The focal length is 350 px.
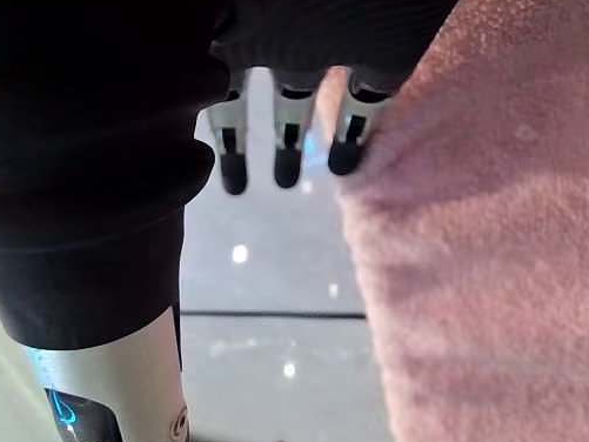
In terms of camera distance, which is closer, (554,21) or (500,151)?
(554,21)

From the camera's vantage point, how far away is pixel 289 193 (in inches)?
8.97

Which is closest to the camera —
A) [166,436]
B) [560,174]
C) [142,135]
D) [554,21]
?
[142,135]

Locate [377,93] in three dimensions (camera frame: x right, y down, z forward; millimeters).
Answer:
(25, -39, 111)

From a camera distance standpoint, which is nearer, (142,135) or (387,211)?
(142,135)

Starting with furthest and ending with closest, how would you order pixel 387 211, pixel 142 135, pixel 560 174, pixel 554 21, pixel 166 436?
pixel 387 211
pixel 560 174
pixel 554 21
pixel 166 436
pixel 142 135

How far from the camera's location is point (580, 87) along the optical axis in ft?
0.476

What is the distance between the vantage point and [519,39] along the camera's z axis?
0.145 metres

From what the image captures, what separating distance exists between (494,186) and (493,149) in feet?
0.061

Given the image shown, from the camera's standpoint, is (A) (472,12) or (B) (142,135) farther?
(A) (472,12)

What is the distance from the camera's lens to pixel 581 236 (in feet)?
0.564

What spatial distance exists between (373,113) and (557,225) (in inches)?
4.51

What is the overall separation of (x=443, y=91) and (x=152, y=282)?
15.5 cm

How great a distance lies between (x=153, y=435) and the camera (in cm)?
8.2

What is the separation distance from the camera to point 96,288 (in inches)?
2.34

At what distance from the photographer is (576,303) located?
18.4 centimetres

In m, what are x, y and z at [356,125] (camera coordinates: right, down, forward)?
(0.025, -0.039, 0.146)

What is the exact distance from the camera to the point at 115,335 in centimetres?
6.6

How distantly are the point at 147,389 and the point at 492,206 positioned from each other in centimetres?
17.5

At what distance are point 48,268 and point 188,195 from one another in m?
0.024

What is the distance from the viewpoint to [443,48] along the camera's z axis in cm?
15.8

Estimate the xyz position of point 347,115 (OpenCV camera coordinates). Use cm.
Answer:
(2.1, -4.2, 14.2)
